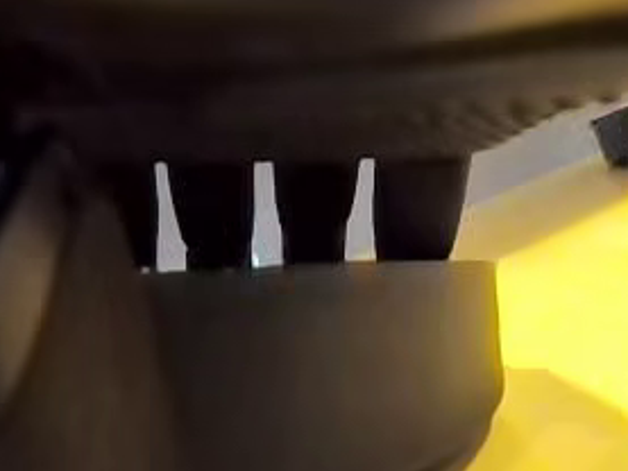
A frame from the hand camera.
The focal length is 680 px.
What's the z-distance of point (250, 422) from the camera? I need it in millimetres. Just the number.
95
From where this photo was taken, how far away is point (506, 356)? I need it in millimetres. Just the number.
167
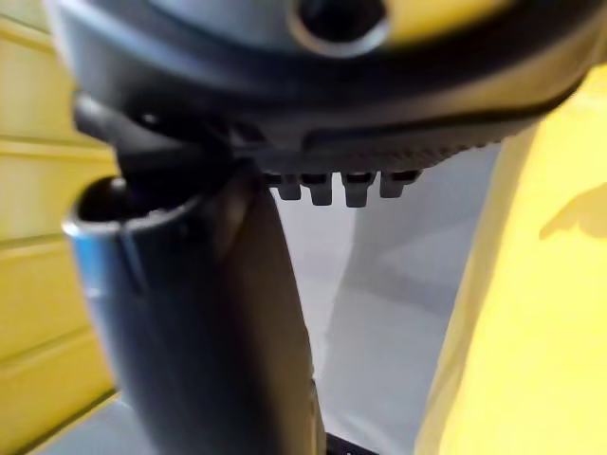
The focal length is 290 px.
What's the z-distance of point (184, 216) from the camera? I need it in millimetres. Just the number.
53
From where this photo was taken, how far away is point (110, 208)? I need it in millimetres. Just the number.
59
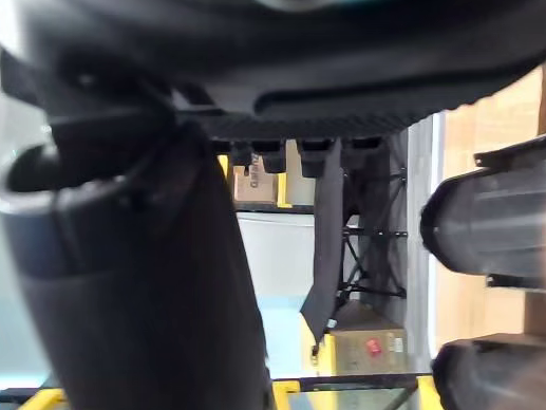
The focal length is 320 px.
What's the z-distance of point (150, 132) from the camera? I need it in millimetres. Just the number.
52
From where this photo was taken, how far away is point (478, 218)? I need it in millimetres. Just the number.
268
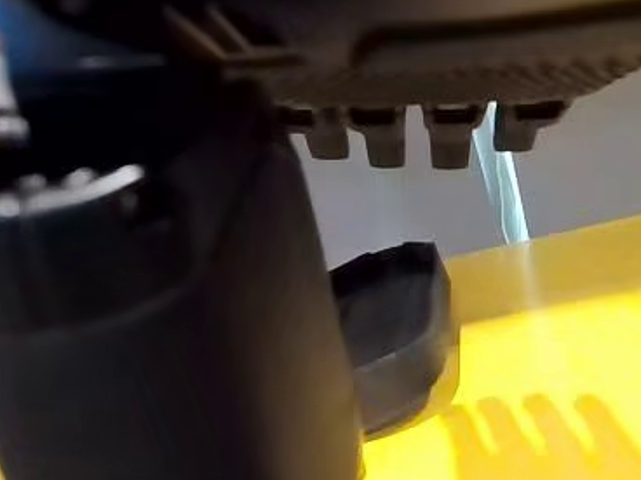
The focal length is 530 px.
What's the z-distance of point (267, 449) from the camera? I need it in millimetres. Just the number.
64
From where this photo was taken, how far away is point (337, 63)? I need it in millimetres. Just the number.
62
